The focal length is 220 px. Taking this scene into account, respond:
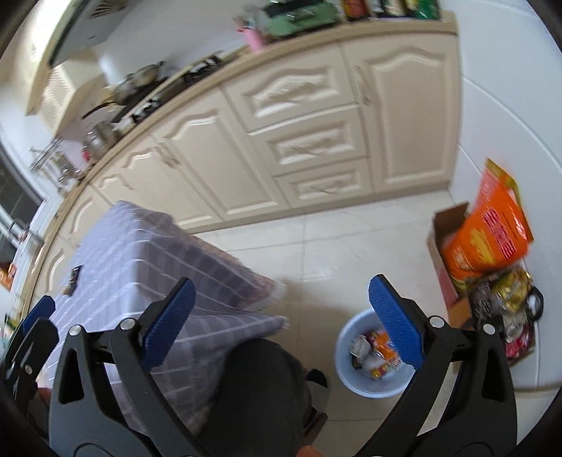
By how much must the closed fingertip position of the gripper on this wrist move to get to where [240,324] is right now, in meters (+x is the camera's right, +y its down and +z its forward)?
(-0.061, 0.116, 0.152)

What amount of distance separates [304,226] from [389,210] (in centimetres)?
43.0

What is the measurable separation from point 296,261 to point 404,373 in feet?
2.205

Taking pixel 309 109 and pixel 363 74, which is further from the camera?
pixel 309 109

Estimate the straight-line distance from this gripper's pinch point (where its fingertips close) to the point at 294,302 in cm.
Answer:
79.9

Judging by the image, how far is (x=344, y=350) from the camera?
0.514 metres

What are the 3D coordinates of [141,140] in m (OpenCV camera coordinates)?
(-0.642, -0.350, 0.790)

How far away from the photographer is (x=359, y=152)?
0.771 metres

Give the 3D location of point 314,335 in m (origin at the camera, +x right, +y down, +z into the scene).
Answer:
(0.124, 0.453, 0.746)

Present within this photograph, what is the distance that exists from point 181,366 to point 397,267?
0.826 metres

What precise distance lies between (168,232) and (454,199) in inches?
44.32

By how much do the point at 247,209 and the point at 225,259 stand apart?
0.736m

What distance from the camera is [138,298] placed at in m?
0.199

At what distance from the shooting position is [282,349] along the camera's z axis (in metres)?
0.353

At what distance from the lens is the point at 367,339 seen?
599mm

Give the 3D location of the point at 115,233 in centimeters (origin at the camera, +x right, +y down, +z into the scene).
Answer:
(-31.7, 2.9, 32.1)

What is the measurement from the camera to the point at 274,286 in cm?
48.1

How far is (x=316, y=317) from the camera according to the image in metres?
0.787

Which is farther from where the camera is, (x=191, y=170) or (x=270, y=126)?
(x=191, y=170)

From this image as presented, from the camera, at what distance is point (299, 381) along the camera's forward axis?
32.1 cm

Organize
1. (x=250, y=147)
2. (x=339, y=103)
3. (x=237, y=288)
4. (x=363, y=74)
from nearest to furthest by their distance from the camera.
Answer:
(x=237, y=288)
(x=363, y=74)
(x=339, y=103)
(x=250, y=147)

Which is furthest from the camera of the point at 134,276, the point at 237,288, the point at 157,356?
the point at 237,288

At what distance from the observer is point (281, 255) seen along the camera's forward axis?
1.030m

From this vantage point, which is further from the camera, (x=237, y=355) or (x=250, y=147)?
(x=250, y=147)

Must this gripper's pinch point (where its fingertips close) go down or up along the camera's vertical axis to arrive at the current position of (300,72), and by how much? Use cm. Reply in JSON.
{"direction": "up", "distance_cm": 48.2}

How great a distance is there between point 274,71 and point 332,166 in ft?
1.435

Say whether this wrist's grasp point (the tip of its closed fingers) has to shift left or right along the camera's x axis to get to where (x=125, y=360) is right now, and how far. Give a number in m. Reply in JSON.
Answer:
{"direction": "left", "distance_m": 0.052}
